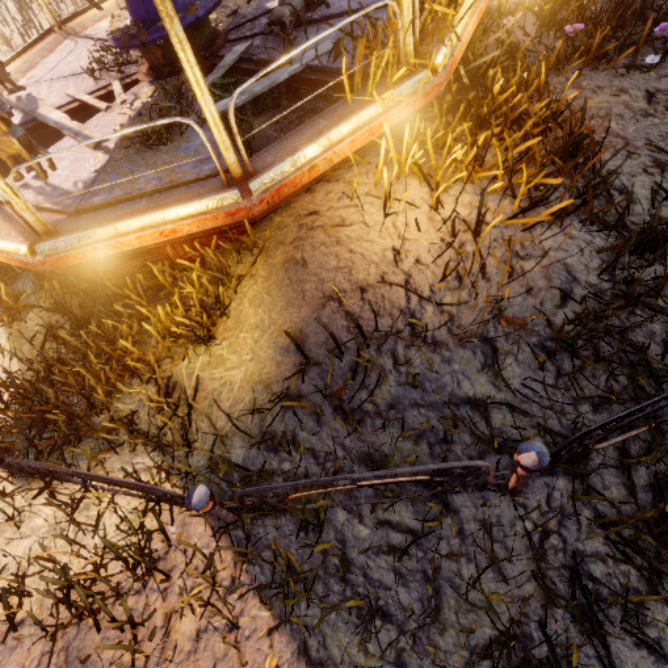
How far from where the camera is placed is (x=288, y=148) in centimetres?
381

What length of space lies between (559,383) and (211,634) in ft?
9.63

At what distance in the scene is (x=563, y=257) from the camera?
336 centimetres

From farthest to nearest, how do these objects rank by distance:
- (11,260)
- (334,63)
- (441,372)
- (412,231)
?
(334,63)
(11,260)
(412,231)
(441,372)

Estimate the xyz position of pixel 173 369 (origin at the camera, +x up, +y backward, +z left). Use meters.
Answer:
(-0.36, -4.03, 1.59)

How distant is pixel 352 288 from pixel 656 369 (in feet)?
6.98

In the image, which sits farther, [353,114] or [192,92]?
[192,92]

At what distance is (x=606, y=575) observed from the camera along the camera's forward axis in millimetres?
2823

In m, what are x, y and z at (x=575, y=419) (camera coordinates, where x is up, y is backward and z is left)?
(-0.56, -2.79, -1.54)

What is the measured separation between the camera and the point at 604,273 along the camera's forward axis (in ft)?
10.8

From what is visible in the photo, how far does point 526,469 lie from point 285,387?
6.03 ft

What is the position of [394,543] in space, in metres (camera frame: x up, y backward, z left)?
(-1.43, -2.82, -0.40)

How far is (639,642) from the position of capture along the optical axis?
2.71 metres

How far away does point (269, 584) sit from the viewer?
8.45 ft

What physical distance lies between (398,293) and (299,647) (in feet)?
8.24

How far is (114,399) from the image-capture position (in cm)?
406

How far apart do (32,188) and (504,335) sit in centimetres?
514

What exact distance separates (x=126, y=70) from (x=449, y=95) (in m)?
4.56

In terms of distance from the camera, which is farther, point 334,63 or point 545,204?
point 334,63

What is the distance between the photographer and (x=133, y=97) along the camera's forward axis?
5.45m

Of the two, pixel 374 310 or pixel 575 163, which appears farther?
pixel 575 163

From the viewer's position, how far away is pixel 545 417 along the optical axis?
9.06 ft

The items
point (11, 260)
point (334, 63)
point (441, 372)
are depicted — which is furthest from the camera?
point (334, 63)
